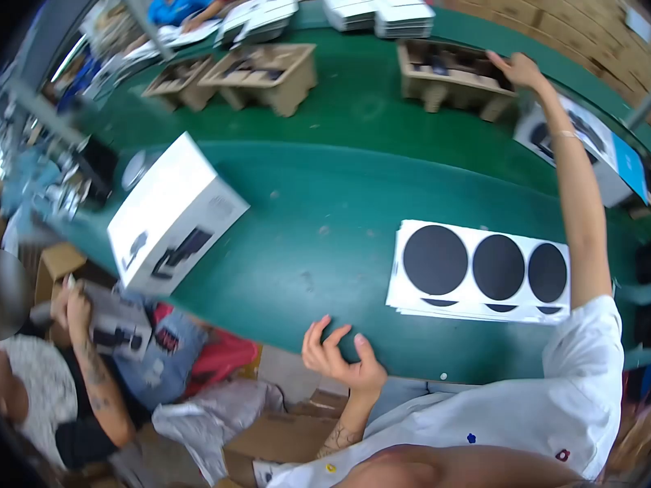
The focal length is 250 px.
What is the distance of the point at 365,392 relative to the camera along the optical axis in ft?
0.99

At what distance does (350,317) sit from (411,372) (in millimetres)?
123

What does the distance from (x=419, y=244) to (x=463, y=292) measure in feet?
0.30

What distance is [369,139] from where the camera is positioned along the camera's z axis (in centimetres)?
42.7

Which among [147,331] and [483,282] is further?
[147,331]

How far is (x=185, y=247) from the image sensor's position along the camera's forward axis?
35.3 cm

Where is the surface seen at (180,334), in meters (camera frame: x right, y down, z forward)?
(-0.405, 0.247, 0.573)

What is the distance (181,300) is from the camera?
41.5 cm

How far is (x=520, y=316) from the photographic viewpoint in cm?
27.1

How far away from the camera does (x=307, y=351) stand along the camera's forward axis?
12.20 inches

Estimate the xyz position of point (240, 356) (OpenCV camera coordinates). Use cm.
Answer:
(-38.7, 50.2, 99.3)

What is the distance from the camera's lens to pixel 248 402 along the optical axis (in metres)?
0.71

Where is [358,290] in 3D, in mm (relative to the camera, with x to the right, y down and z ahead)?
(47, 69, 358)

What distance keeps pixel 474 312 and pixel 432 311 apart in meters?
0.06

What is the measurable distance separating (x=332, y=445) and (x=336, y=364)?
18.2 centimetres

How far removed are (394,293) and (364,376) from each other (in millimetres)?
118

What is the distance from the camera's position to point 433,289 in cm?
30.0

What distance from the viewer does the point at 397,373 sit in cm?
31.0

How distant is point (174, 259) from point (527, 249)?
549 millimetres
